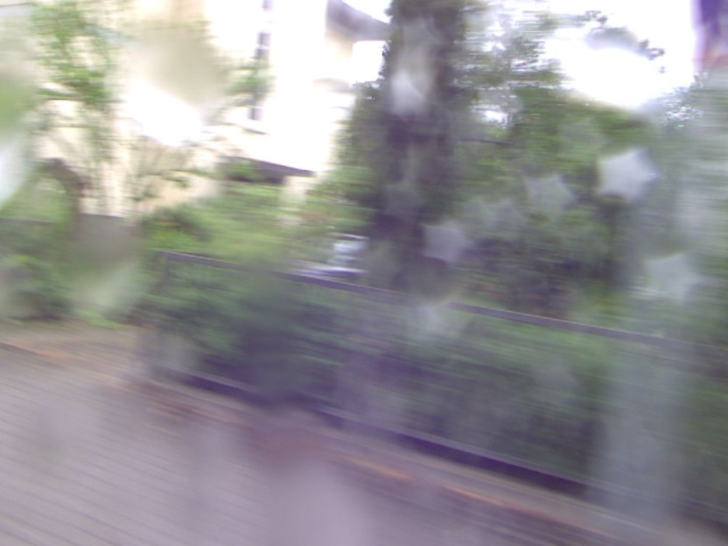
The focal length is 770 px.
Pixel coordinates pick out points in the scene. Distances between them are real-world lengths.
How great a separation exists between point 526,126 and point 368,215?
16.6 ft

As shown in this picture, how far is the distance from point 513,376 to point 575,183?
345 inches

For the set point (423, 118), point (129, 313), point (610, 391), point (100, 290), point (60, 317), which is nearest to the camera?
point (610, 391)

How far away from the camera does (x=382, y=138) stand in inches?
218

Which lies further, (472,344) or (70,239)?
(70,239)

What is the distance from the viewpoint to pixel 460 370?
175 inches

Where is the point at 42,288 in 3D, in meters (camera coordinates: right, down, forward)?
(-3.38, 0.16, 7.97)

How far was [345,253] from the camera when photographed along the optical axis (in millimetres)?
6400

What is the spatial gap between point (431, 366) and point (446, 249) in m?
1.39

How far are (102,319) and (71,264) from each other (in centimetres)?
76

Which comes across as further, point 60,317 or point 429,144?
point 60,317

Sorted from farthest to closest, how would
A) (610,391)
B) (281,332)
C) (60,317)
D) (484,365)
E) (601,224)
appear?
1. (601,224)
2. (60,317)
3. (281,332)
4. (484,365)
5. (610,391)

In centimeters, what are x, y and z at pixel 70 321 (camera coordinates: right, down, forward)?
(-334, 53, 866)

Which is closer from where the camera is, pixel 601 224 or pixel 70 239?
pixel 70 239

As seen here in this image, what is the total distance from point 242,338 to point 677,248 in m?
2.87

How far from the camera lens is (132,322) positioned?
937 centimetres

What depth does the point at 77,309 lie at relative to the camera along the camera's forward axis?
8928mm

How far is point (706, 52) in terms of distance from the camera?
3456 mm

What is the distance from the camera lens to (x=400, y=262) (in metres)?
5.61

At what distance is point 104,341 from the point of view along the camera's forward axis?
26.9 feet

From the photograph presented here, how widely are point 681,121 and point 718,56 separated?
31cm

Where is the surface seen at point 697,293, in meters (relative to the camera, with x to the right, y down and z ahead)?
(3.17, 0.18, 7.43)

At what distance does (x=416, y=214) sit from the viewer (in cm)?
568
